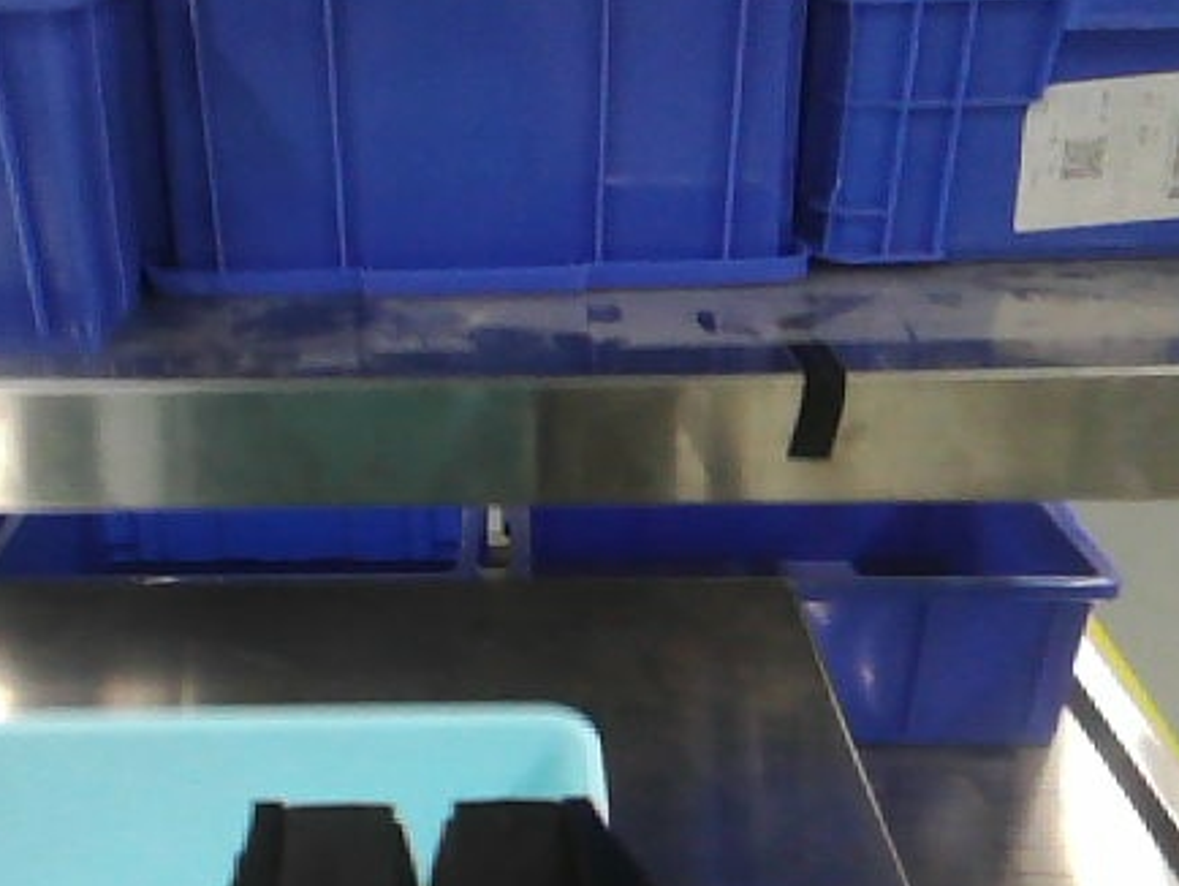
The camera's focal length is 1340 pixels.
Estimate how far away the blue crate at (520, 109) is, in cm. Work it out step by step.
Actual size ≈ 31.6 cm
Endpoints: (166, 122), (794, 99)
Size in the image = √((794 − 166)² + (122 − 99)²) = 628 px
Distance = focal length × actual size / size in the image = 1340 × 31.6 / 628 = 67.4 cm
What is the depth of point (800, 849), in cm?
44.7
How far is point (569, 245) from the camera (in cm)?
70.2
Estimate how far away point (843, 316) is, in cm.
62.8
